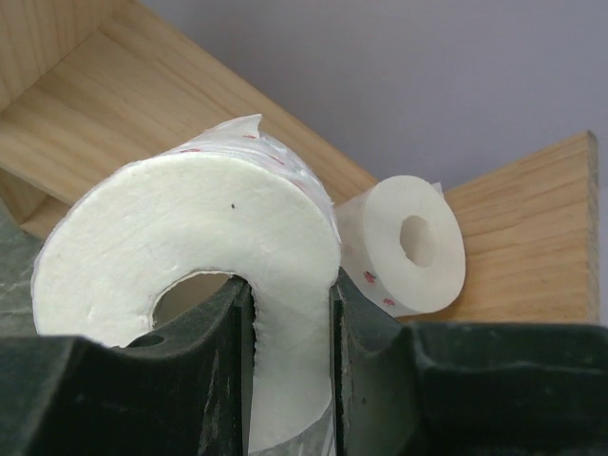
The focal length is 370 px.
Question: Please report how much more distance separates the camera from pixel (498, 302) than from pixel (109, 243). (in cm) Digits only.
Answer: 16.5

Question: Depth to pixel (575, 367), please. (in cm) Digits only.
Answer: 3.1

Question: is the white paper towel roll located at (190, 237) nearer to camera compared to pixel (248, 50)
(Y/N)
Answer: Y

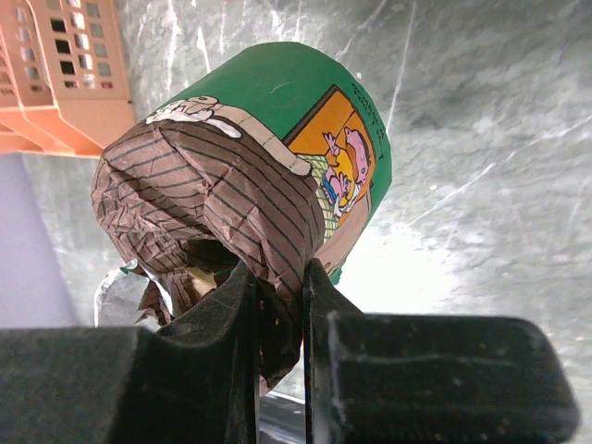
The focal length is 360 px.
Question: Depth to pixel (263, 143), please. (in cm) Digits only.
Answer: 11.2

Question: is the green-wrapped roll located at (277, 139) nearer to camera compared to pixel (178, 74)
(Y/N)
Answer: Y

